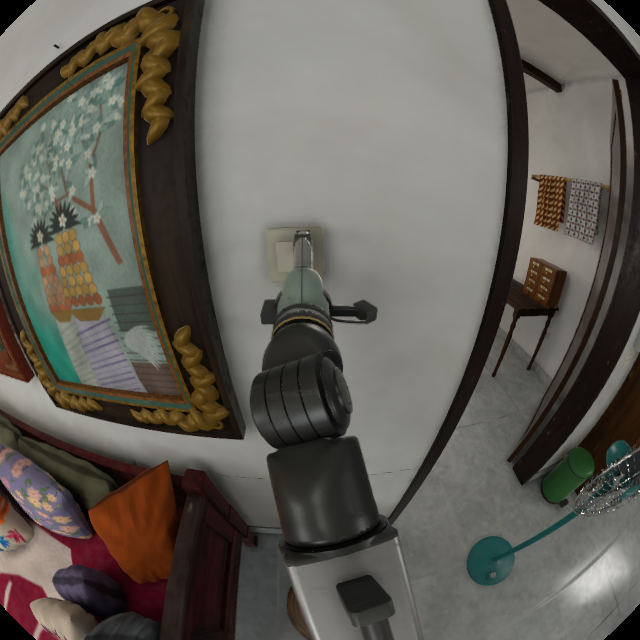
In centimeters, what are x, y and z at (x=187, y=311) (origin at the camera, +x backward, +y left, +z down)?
(-39.4, 22.3, -1.4)

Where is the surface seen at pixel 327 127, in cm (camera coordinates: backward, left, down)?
(-29.9, -1.1, -27.7)

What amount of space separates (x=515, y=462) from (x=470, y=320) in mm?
1735

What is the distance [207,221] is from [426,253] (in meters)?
0.359

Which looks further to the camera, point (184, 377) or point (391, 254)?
point (184, 377)

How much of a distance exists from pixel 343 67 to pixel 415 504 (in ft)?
6.004

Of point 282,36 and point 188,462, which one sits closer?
point 282,36

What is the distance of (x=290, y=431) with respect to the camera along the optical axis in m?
0.153

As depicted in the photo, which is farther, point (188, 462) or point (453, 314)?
point (188, 462)

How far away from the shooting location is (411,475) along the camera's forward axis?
2.516ft

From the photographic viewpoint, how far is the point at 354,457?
0.143 meters

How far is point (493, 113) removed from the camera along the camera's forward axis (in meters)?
0.269

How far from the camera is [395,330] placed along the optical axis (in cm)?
46.6

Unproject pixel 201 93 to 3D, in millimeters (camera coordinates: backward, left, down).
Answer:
(-253, 180, -343)

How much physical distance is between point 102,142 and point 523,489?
2420mm

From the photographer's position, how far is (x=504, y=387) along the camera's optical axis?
1.991 m

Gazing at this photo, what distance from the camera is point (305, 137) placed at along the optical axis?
305 mm

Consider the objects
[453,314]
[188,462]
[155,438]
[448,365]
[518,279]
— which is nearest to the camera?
[453,314]

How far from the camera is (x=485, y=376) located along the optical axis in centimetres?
216.0

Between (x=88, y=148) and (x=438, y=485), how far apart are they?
6.752 ft

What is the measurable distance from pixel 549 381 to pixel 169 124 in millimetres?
3180

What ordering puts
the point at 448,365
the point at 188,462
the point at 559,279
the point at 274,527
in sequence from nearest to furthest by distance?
the point at 448,365 < the point at 188,462 < the point at 274,527 < the point at 559,279

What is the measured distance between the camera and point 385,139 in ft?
1.011
